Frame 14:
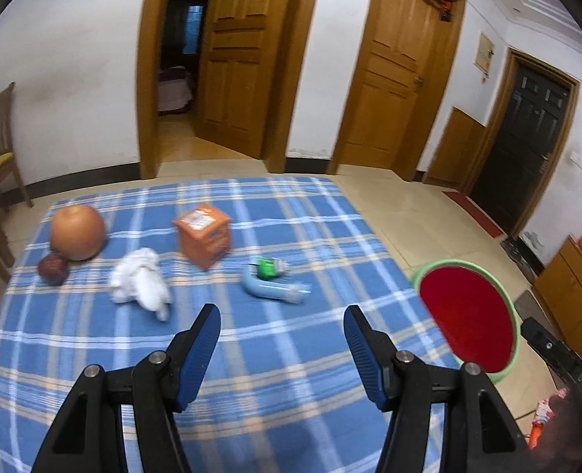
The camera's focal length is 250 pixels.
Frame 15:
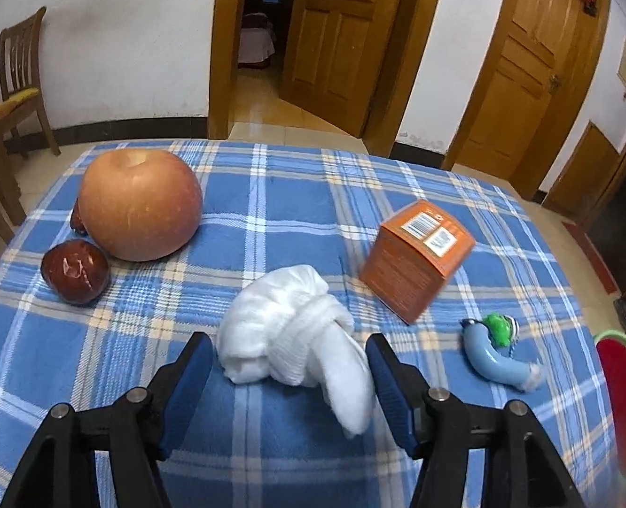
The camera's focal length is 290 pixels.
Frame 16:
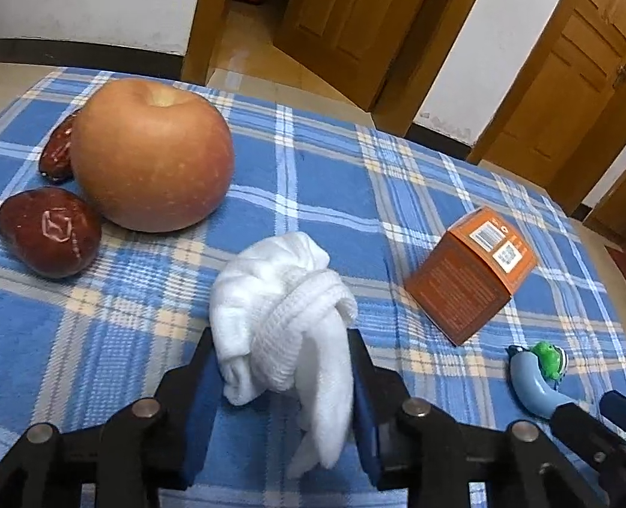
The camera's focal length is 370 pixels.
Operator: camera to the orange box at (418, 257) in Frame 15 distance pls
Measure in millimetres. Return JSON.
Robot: {"value_mm": 136}
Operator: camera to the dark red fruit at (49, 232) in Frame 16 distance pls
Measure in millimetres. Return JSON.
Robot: {"value_mm": 113}
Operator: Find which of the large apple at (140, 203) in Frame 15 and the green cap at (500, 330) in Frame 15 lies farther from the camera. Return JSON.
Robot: {"value": "green cap"}
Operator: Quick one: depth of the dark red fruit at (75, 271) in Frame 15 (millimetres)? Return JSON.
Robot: {"value_mm": 113}
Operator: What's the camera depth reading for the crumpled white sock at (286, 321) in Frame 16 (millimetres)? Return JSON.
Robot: {"value_mm": 97}
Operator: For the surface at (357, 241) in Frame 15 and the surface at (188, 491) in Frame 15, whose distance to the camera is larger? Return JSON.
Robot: {"value": "surface at (357, 241) in Frame 15"}
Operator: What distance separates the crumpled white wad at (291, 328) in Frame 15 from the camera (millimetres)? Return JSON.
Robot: {"value_mm": 109}
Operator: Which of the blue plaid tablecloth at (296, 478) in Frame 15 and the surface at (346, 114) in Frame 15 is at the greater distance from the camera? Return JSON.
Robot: {"value": "surface at (346, 114) in Frame 15"}
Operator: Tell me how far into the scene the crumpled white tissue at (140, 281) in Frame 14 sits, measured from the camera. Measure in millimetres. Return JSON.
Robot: {"value_mm": 178}
